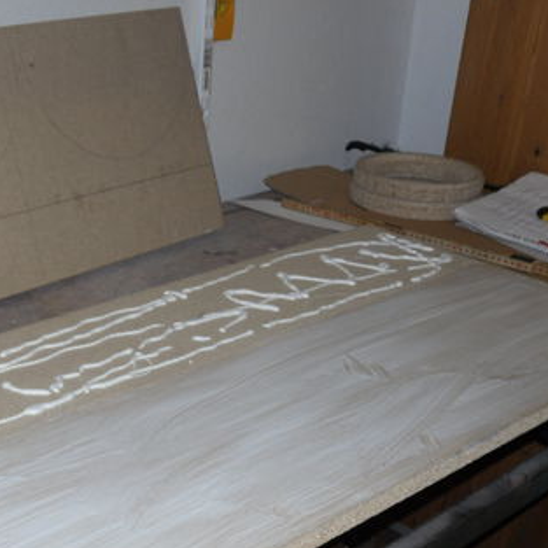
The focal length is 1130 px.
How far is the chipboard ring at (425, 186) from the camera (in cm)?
186.2
